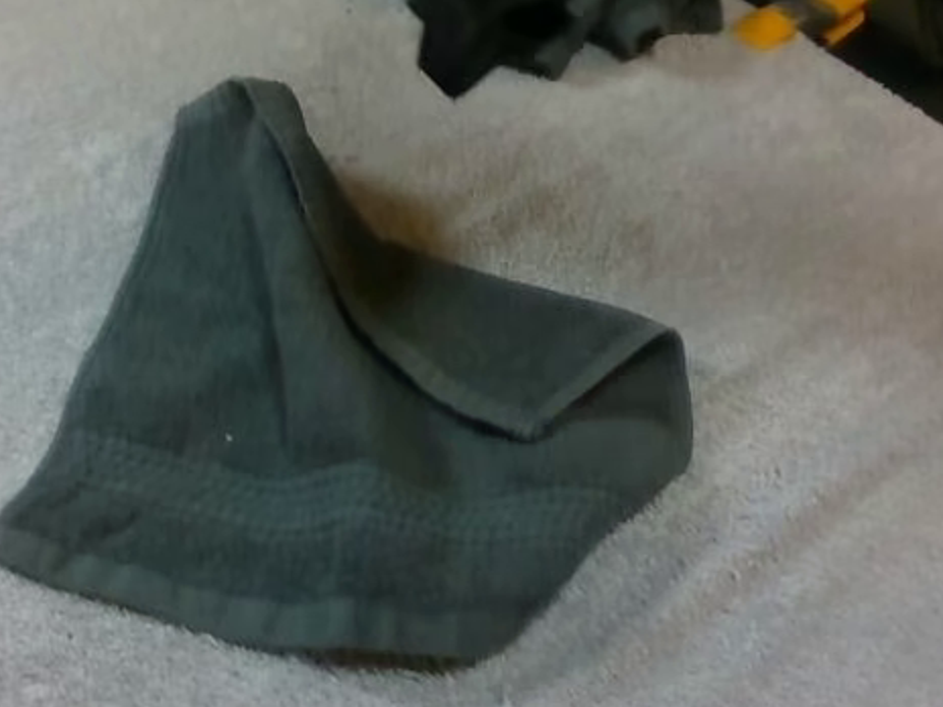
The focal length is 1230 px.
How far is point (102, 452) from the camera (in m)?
0.465
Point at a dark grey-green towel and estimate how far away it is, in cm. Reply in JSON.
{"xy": [338, 439], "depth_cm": 48.3}
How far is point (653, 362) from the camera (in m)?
0.527
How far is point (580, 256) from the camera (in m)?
0.565
